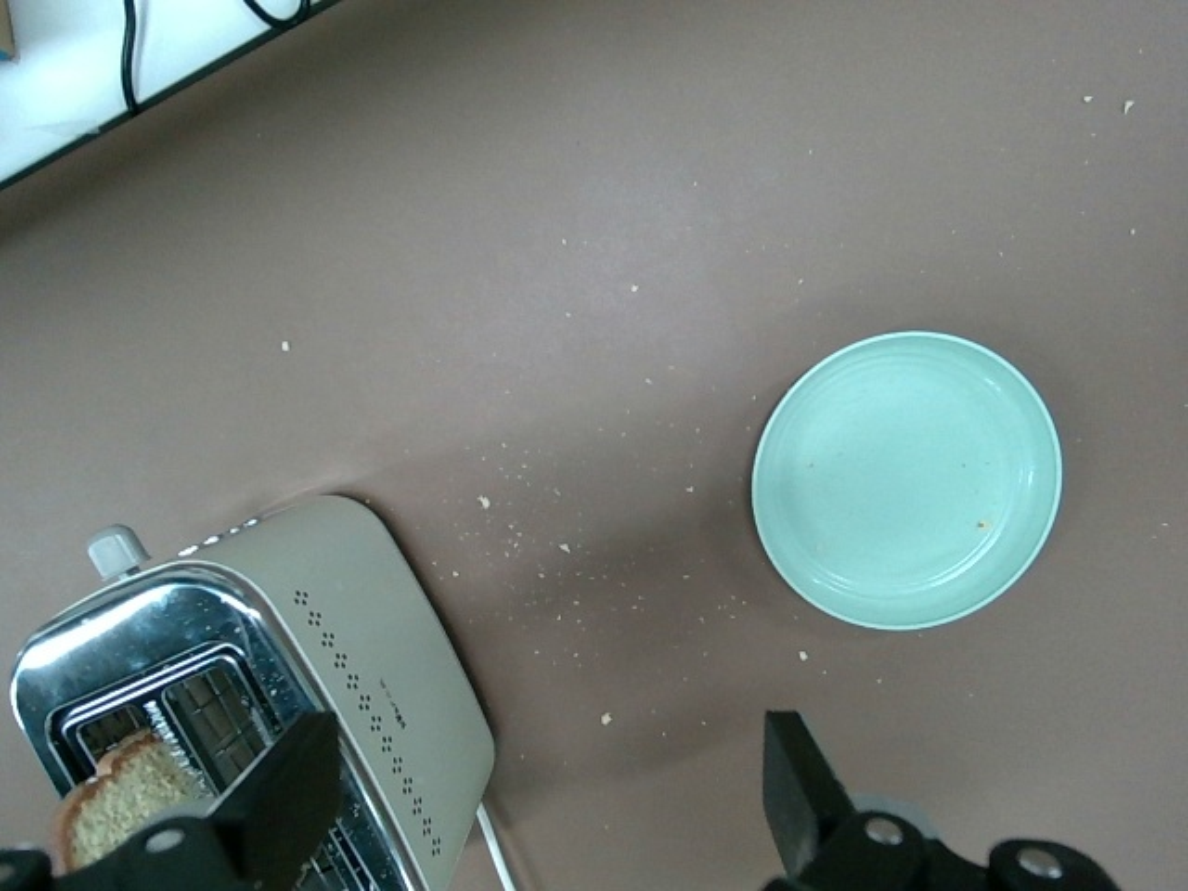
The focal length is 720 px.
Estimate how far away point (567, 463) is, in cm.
50.2
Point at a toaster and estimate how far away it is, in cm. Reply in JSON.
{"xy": [294, 613], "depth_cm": 36.1}
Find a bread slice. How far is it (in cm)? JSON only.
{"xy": [138, 780], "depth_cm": 35.2}
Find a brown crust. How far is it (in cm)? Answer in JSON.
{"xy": [142, 741], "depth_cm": 35.6}
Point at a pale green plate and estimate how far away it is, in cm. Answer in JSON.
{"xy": [904, 483], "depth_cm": 48.4}
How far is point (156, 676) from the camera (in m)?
0.346
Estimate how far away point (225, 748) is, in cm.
36.3
